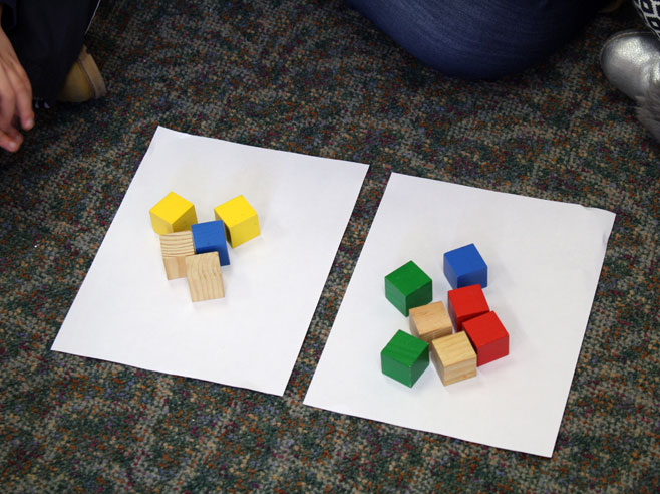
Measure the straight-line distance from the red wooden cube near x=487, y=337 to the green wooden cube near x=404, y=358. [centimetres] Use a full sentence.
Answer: Measured in 3D, the distance from the red wooden cube near x=487, y=337 to the green wooden cube near x=404, y=358 is 7.6 cm.
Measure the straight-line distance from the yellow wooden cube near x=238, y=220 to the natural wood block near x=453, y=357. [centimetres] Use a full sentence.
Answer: Measured in 3D, the distance from the yellow wooden cube near x=238, y=220 to the natural wood block near x=453, y=357 is 24.3 cm.
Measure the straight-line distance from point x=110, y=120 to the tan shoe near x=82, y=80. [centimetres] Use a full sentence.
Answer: Measured in 3D, the distance from point x=110, y=120 to the tan shoe near x=82, y=80 is 5.1 cm.
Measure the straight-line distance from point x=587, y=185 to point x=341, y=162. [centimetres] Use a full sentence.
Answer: Measured in 3D, the distance from point x=587, y=185 to point x=341, y=162 is 24.6 cm.
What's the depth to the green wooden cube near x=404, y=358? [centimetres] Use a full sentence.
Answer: In this image, the depth of the green wooden cube near x=404, y=358 is roughly 104.2 cm.
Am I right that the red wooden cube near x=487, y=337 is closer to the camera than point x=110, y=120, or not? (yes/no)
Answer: Yes
